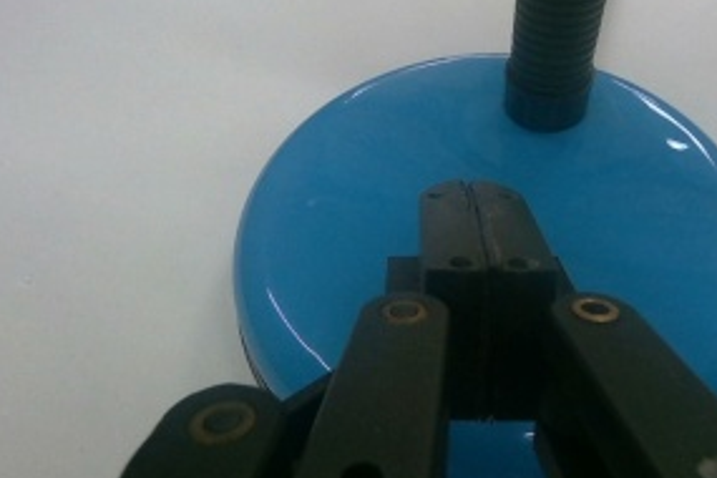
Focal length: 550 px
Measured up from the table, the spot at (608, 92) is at 2.6 cm.
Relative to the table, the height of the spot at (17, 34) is 0.0 cm.
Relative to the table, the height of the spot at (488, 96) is 2.6 cm.
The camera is 13.3 cm above the table.
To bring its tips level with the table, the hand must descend 3.9 cm.
